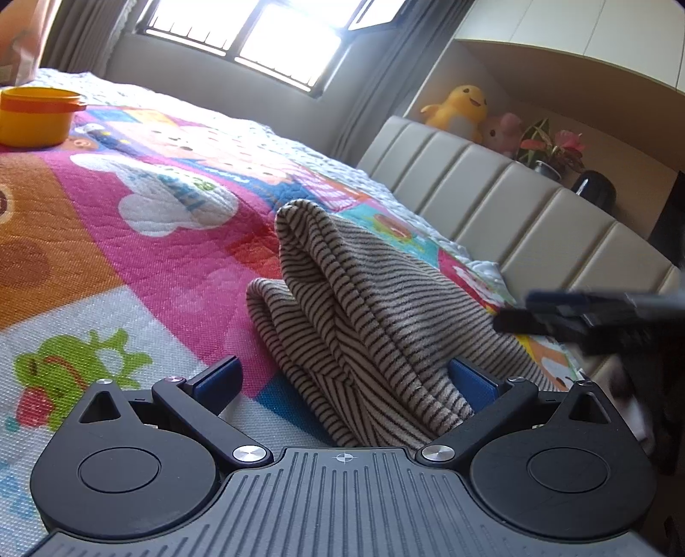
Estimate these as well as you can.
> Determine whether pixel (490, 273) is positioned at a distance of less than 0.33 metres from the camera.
No.
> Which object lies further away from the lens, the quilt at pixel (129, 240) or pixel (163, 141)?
Pixel (163, 141).
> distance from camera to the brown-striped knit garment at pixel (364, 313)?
Roughly 0.131 metres.
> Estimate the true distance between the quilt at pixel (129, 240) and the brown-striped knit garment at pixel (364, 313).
Roughly 0.155 metres.
